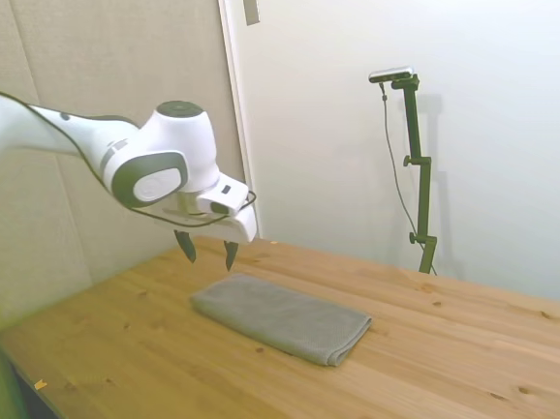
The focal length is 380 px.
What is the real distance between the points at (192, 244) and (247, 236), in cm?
15.6
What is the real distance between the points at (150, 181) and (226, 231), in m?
0.188
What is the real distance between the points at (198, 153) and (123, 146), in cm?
10.4
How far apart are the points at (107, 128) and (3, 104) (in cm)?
15.2
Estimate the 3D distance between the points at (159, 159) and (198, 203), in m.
0.116
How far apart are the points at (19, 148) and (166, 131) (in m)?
0.192
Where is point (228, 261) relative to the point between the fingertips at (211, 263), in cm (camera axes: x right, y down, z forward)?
3.8, -1.2, -4.1
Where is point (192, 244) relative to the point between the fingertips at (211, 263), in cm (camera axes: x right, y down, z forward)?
-3.6, -4.2, -1.6
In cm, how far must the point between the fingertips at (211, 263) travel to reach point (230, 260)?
6.3
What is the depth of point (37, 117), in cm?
50.4
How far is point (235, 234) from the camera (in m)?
0.659
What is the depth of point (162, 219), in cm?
70.1
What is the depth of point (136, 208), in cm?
54.2
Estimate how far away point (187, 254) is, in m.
0.753
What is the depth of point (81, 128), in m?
0.558
